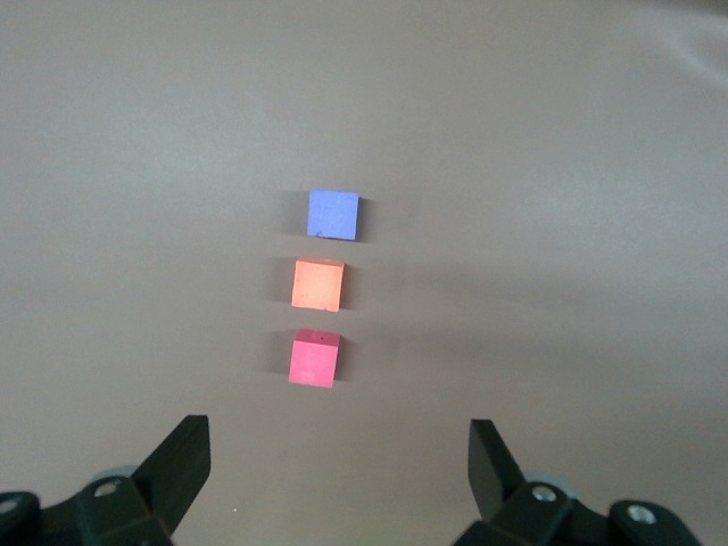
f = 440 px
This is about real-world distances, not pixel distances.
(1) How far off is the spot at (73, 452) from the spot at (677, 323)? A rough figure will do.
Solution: 93 cm
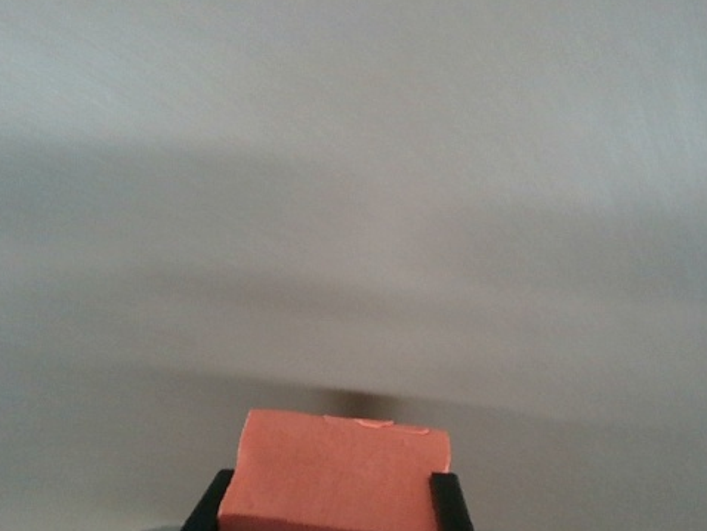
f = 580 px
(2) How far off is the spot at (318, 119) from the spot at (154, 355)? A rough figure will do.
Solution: 10 cm
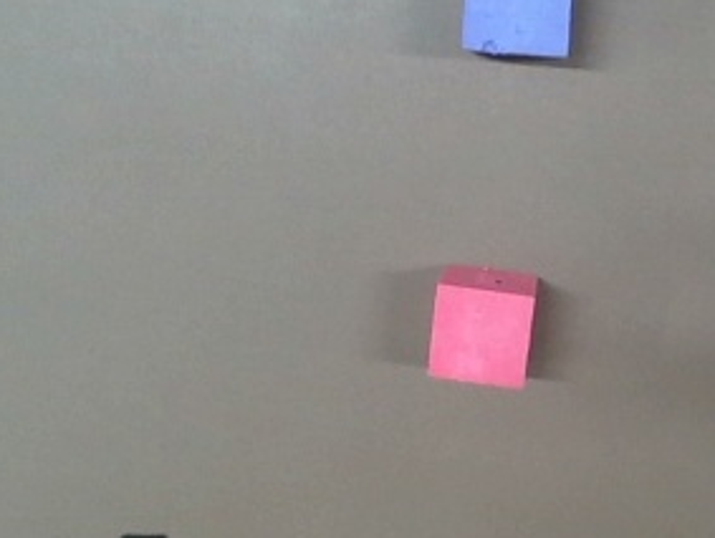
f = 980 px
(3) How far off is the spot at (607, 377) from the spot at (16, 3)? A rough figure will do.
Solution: 46 cm
